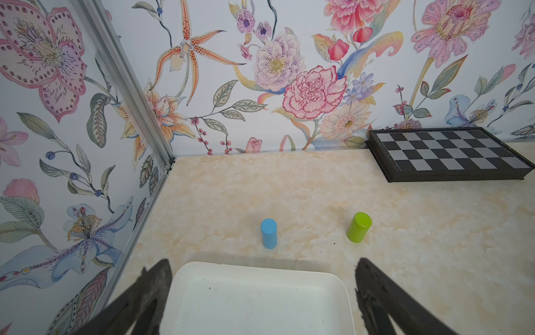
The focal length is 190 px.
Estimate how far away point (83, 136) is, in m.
0.35
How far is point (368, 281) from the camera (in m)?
0.09
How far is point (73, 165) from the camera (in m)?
0.33
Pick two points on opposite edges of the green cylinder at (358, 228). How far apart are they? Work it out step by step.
Real size ≈ 6.0 cm
Edges: (352, 241), (366, 213)
Size in pixels = √((366 − 352)² + (241 − 213)²) = 31 px
